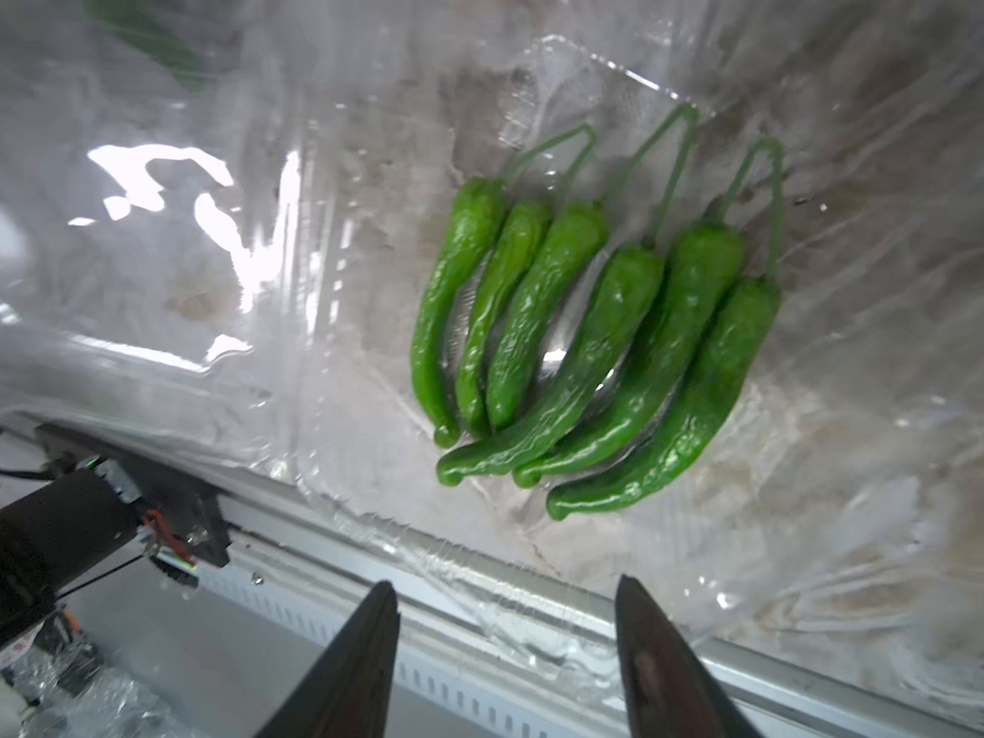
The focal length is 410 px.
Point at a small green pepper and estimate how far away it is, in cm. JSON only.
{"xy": [628, 285], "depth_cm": 11.5}
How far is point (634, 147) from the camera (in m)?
0.12
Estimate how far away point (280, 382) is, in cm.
21.8
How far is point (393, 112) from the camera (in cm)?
14.4
